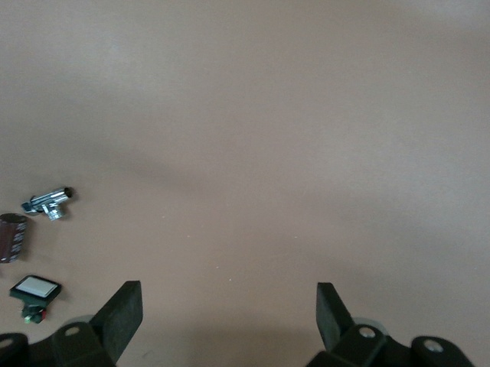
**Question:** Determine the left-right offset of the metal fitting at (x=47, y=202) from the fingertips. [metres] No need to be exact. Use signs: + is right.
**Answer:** -0.25

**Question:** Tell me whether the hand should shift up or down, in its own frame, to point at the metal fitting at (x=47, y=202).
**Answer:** up

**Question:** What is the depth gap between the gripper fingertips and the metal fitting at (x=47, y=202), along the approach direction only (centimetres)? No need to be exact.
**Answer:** 22

